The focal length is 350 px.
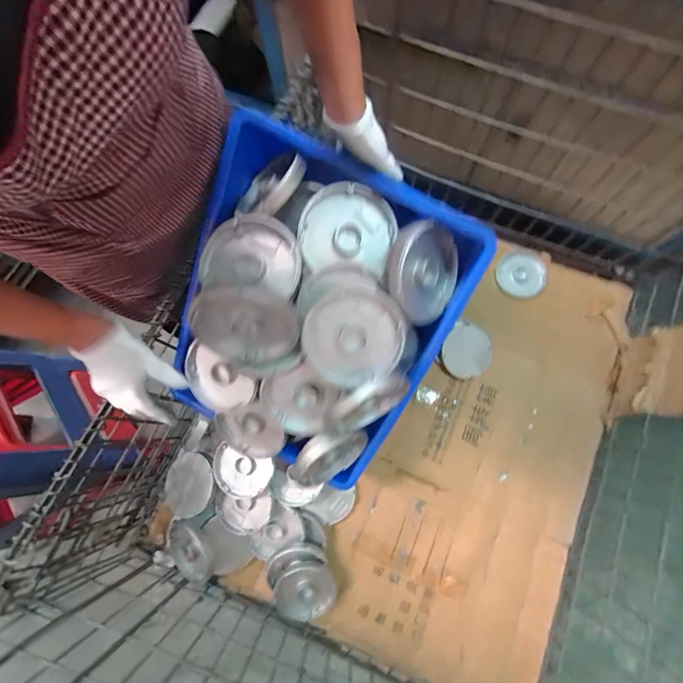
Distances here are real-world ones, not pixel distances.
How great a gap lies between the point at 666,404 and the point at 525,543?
1.478 feet

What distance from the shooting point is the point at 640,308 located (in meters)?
0.950

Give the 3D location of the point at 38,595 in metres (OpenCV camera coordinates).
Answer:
(-0.503, 0.423, 0.591)

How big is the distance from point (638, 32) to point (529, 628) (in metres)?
1.155

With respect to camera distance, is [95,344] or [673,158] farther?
[673,158]

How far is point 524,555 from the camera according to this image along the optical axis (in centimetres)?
82.4

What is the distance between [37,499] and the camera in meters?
0.973

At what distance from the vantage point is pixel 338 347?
0.484 meters

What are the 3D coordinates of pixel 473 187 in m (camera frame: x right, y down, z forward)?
(0.357, -0.416, 0.932)

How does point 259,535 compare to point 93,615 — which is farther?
point 259,535

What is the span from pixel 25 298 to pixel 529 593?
108.6cm

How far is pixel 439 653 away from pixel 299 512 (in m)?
0.433

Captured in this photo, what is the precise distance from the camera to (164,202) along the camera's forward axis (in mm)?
586

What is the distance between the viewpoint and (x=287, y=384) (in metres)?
0.576

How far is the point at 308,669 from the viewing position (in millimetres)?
657

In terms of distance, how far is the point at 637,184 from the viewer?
2.437 ft

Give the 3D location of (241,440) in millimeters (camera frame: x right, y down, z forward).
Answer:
(-191, 189, 672)

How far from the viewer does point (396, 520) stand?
86.3cm

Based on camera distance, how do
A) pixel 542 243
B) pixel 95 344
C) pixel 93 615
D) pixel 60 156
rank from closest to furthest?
pixel 60 156
pixel 95 344
pixel 93 615
pixel 542 243

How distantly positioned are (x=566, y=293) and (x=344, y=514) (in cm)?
85.3

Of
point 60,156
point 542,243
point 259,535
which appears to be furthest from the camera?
point 542,243

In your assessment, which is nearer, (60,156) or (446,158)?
(60,156)

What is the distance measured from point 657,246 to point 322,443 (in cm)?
95.0
